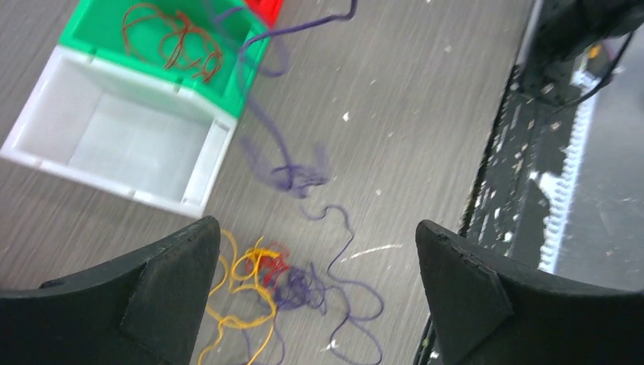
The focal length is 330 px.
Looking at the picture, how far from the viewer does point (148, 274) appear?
0.287 ft

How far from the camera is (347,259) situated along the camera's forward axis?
40.0 centimetres

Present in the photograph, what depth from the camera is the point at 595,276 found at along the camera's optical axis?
432 mm

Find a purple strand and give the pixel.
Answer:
(279, 139)

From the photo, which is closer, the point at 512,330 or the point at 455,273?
the point at 512,330

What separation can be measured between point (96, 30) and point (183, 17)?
0.099 m

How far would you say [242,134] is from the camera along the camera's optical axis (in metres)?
0.409

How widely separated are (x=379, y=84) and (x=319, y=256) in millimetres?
240

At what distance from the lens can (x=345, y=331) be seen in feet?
1.266

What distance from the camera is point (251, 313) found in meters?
0.376

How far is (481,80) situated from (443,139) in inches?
4.39

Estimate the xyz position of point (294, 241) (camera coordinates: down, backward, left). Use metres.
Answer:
(0.068, -0.396, 0.033)

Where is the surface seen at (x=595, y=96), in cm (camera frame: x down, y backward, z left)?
(-13.1, -48.2, -40.7)

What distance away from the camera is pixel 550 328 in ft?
0.202

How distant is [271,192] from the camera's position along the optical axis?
402 mm

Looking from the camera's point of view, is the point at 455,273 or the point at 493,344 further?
the point at 455,273

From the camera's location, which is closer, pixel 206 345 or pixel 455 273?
pixel 455 273

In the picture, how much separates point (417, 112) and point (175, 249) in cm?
40.0
